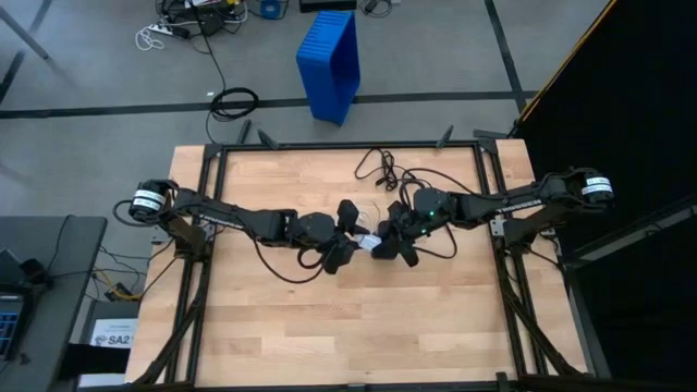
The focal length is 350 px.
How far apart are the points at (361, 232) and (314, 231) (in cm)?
17.9
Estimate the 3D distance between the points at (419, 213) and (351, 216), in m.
0.173
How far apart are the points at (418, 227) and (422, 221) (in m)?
0.017
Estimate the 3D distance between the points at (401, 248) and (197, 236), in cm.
52.8
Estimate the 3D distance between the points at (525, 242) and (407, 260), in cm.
33.9
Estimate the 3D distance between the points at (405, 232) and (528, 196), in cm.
27.9
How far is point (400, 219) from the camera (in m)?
0.793
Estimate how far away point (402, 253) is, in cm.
78.3
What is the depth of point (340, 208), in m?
0.823
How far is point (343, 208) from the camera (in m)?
0.809
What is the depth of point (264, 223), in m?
0.737
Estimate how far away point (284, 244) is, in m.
0.738
